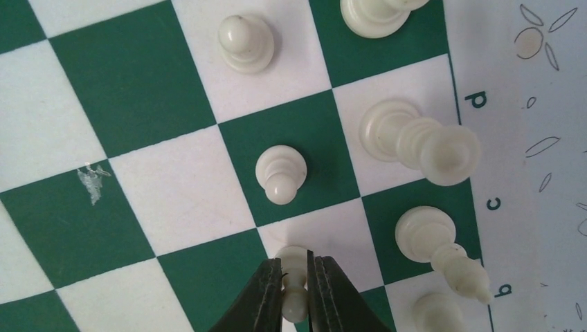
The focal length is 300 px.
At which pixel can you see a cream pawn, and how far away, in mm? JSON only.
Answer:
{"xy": [294, 252], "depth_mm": 104}

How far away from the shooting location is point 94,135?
0.092 m

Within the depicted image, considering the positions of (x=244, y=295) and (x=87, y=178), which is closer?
(x=244, y=295)

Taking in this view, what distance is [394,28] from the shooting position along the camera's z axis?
0.272 feet

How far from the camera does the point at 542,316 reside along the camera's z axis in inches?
4.68

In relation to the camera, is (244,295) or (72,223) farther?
(72,223)

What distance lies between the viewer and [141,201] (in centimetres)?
9.8

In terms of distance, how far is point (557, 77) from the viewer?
95 mm

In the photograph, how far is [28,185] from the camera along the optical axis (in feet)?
0.310

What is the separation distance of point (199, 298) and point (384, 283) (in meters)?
0.069

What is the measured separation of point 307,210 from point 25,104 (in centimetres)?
9.3

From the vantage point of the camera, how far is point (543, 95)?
96 mm

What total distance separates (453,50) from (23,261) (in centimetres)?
15.7

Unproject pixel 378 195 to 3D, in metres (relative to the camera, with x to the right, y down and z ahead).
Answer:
(0.028, 0.009, 0.101)

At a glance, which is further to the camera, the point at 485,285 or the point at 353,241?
the point at 353,241

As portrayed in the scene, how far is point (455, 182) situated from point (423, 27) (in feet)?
0.174

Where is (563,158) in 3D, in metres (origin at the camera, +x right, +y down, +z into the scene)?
(0.093, -0.003, 0.102)

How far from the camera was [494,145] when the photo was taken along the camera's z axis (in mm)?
99
